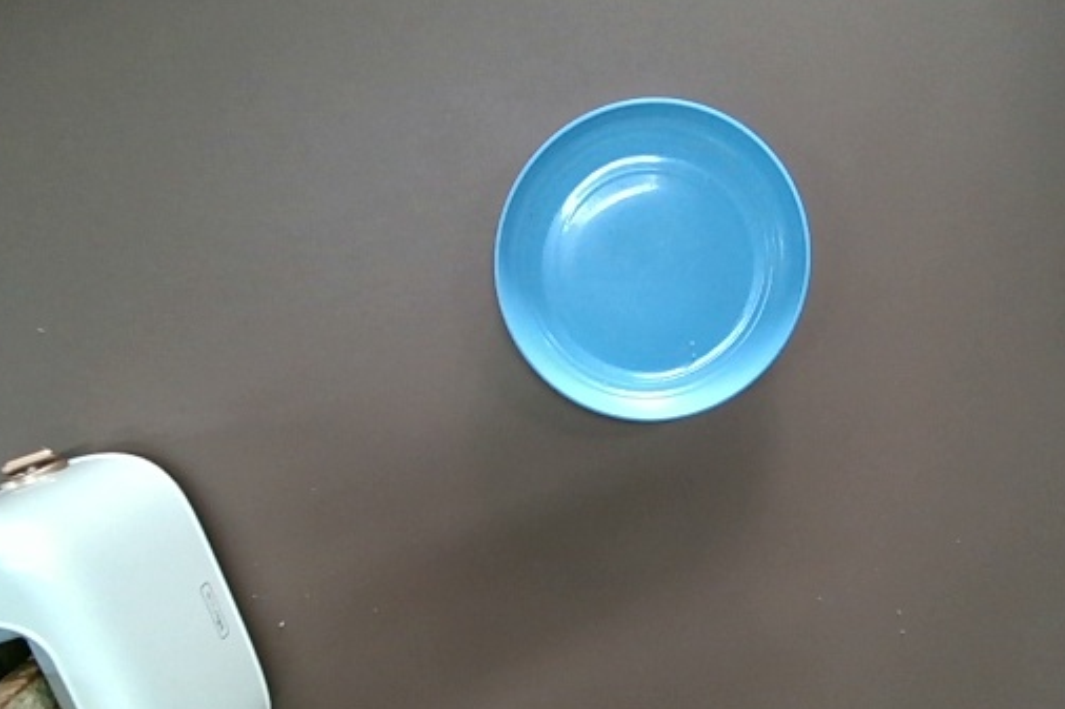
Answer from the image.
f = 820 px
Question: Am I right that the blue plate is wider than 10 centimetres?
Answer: yes

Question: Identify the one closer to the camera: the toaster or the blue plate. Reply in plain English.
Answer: Looks like the toaster.

